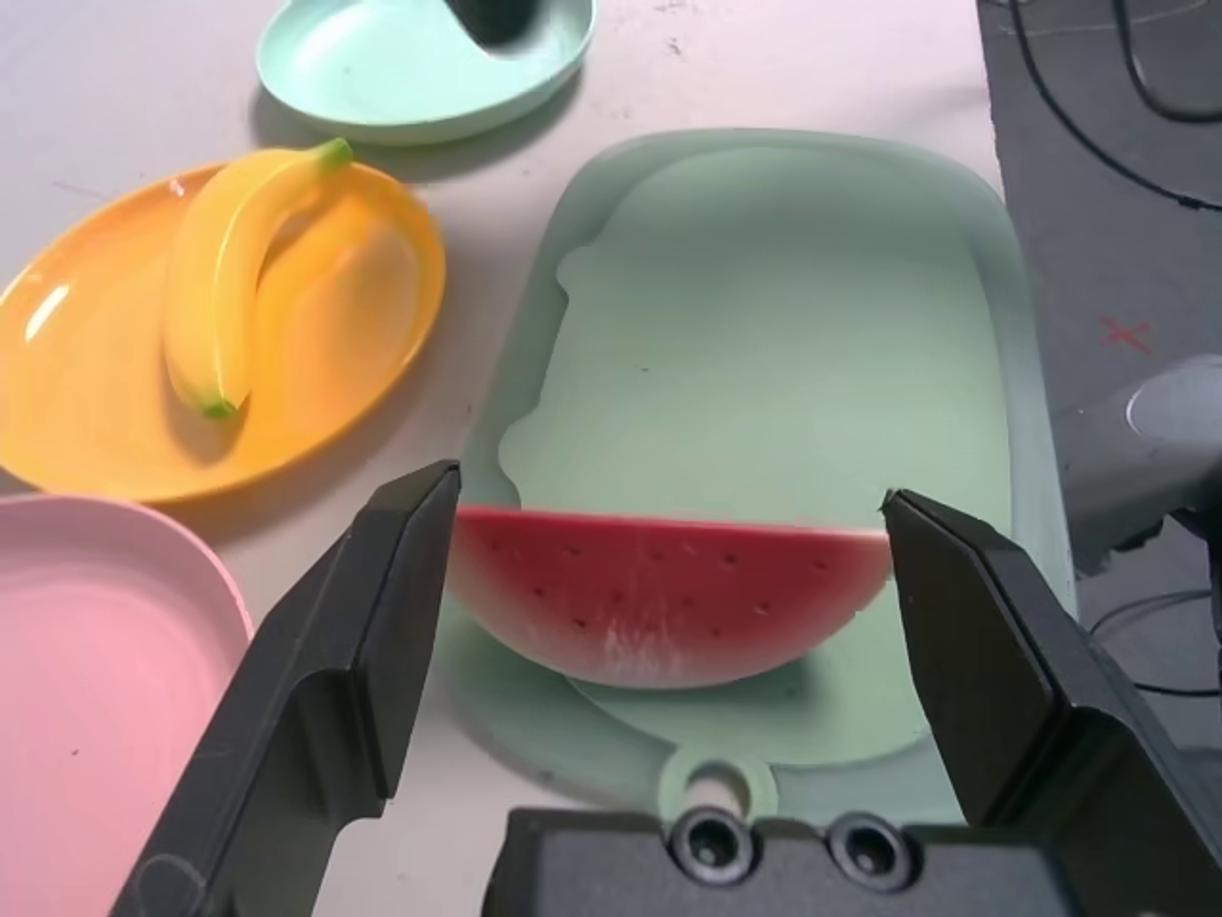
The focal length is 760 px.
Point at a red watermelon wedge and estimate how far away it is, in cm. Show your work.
Pixel: (613, 600)
Opposite edges: (455, 591), (853, 614)
Span in the image = √((853 - 455)² + (614 - 591)²) = 399 px
True span ≈ 9.7 cm
Distance from the camera = focal length × true span / span in the image = 760 × 9.7 / 399 = 18.5 cm
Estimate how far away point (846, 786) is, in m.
0.192
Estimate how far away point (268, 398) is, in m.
0.290
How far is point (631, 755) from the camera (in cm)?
20.1
